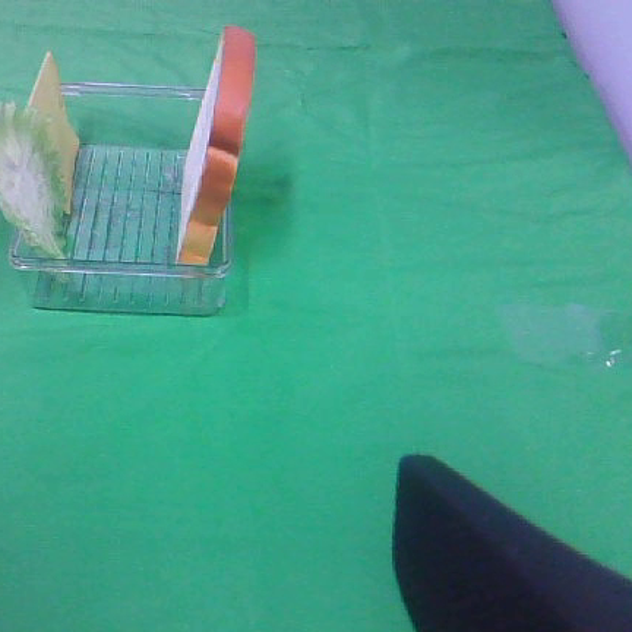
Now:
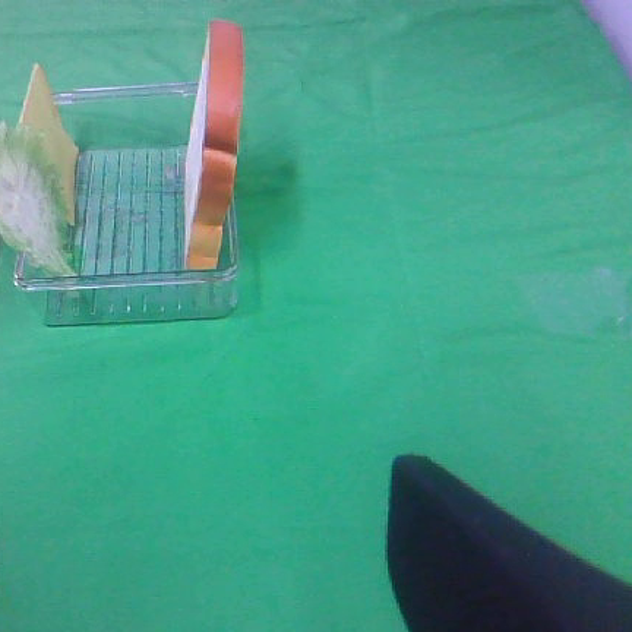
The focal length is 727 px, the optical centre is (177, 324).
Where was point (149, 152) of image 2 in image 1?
[150, 152]
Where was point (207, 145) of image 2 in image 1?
[211, 144]
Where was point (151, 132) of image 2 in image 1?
[153, 132]
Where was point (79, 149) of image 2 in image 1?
[81, 142]
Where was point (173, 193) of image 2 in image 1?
[170, 193]
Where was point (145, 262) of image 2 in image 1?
[137, 256]
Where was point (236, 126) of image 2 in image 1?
[241, 129]
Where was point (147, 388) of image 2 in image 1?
[129, 377]
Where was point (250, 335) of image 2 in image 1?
[235, 335]
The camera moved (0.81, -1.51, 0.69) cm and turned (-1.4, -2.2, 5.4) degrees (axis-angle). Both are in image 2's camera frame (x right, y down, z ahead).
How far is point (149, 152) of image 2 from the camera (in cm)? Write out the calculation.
Same point in image 1: (150, 152)
Lens distortion: small
Without the rotation = (150, 152) rotated by (1.4, 2.2, -5.4) degrees = (161, 135)
Shift in y = 135 - 152 = -17 px
Pixels from centre = 135 - 324 = -189 px
Depth = (focal length · move down - pixels from centre · move ahead) / shift = (727 · (-1.51) - (-189) · 0.69) / (-17) = (-1097.77 - (-130.41)) / (-17) = -967.36 / (-17) = 56.9 cm
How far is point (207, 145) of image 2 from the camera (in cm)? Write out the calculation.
Same point in image 1: (211, 144)
Lens distortion: small
Without the rotation = (211, 144) rotated by (1.4, 2.2, -5.4) degrees = (221, 121)
Shift in y = 121 - 145 = -24 px
Pixels from centre = 121 - 324 = -203 px
Depth = (focal length · move down - pixels from centre · move ahead) / shift = (727 · (-1.51) - (-203) · 0.69) / (-24) = (-1097.77 - (-140.07)) / (-24) = -957.7 / (-24) = 39.9 cm
